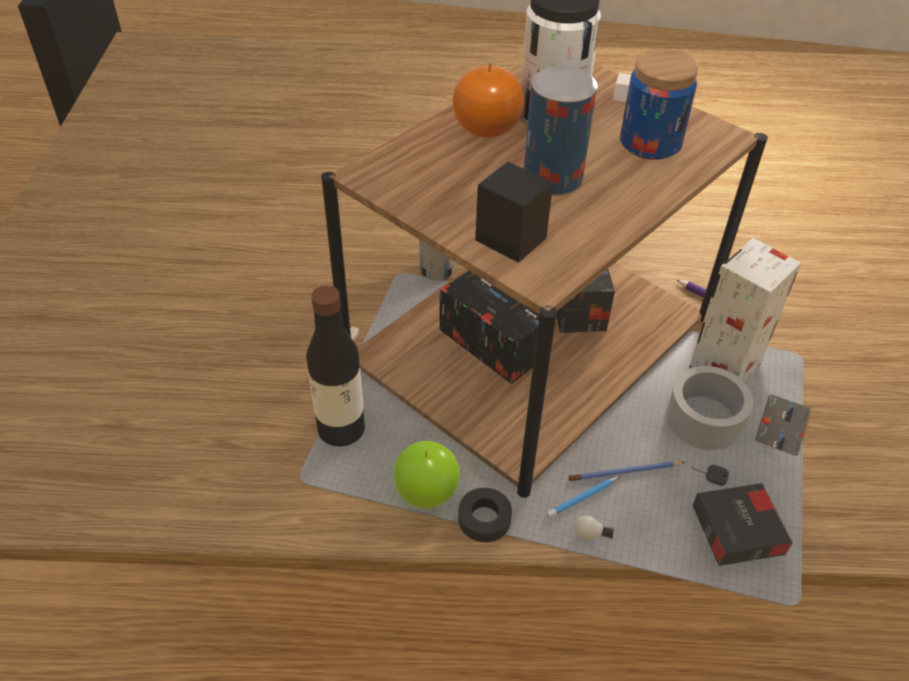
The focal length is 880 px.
From where the picture was taken, the key at [714, 474] is about 42.2 inches away.
Measured from the camera, pixel [413, 265] is 52.4 inches away.
As the crow flies, pixel [413, 265] to the bottle at [334, 373] is 14.7 inches.
The z-distance from the camera to the bottle at [334, 373] is 39.2 inches.
In the real scene, the bulb at [591, 529] and pixel [672, 220] are separated by 24.3 inches, point to point.
Straight-line distance, pixel [779, 520] to the key at [714, 474]: 3.9 inches.
The estimated depth of pixel [491, 166] from the camera is 39.0 inches.
The camera is separated from the bulb at [591, 529] by 39.1 inches.
